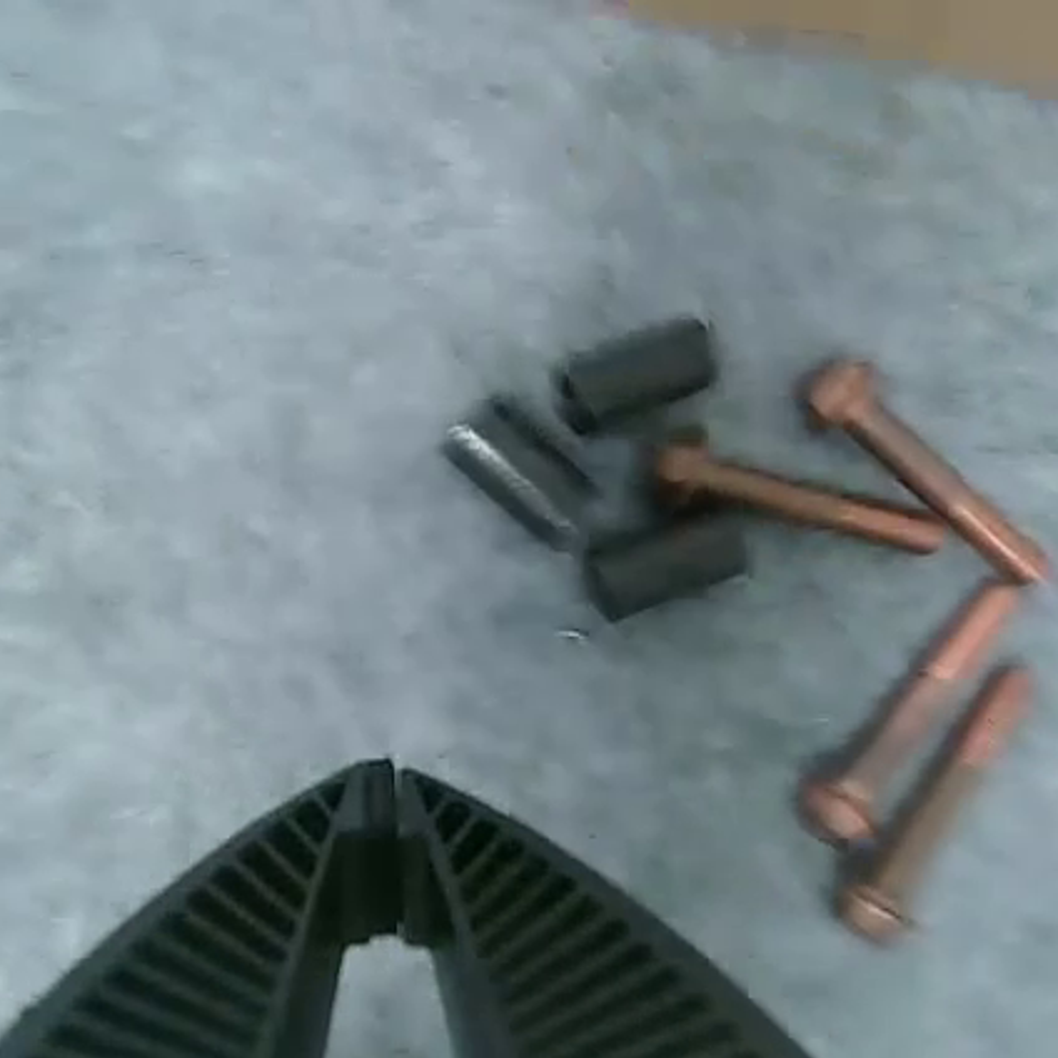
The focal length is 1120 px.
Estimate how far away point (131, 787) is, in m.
0.249
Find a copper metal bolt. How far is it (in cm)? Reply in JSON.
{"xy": [837, 804], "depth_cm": 25.7}
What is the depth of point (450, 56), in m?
0.266
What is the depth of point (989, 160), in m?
0.281
